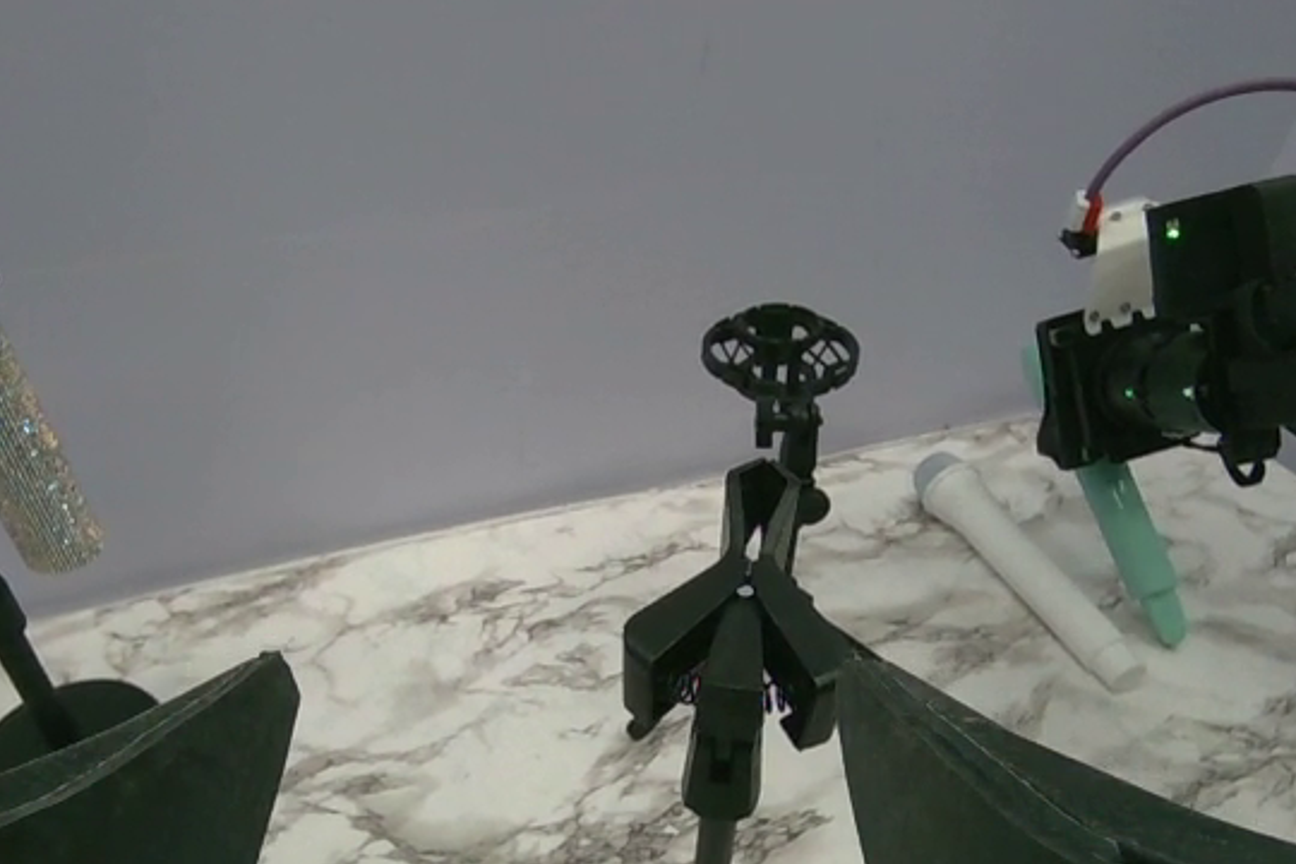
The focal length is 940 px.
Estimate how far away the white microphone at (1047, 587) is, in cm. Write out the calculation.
Actual size ~ 22.8 cm
Endpoints: (922, 462), (1141, 680)
Size in pixels = sqrt((1141 - 922)**2 + (680 - 462)**2) = 309 px
Depth = focal length * actual size / size in pixels = 940 * 22.8 / 309 = 69.4 cm
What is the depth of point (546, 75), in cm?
56.5
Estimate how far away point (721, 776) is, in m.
0.24
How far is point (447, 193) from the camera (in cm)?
59.0
